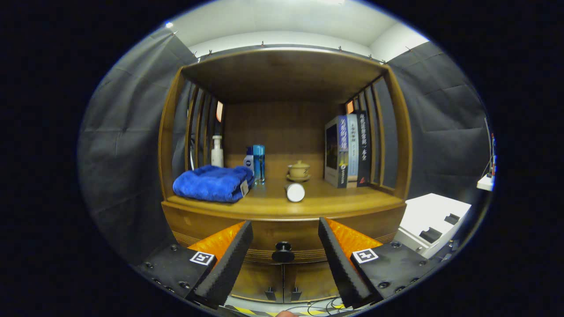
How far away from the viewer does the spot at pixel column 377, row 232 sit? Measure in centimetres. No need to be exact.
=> 23 cm
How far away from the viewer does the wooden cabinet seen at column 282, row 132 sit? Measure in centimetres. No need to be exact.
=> 59 cm
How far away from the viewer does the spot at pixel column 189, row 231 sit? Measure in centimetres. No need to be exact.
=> 23 cm
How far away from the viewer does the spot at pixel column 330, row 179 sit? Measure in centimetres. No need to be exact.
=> 50 cm
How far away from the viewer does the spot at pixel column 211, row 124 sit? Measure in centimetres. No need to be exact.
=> 48 cm
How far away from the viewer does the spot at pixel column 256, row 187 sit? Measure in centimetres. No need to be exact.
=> 42 cm
